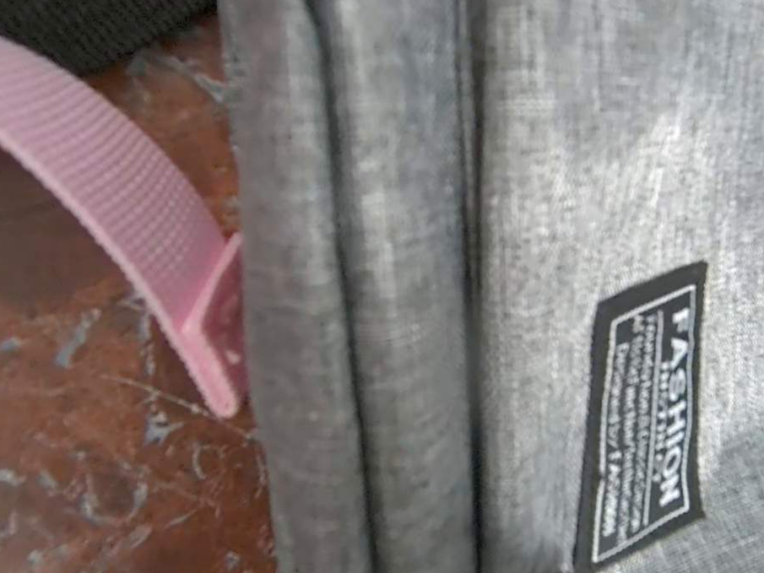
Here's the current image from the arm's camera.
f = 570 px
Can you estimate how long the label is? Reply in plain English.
Around 5.2 centimeters, longest side.
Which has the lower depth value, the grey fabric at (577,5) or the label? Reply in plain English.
Looks like the grey fabric.
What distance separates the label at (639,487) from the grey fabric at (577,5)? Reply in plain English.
The distance is about 8.2 centimeters.
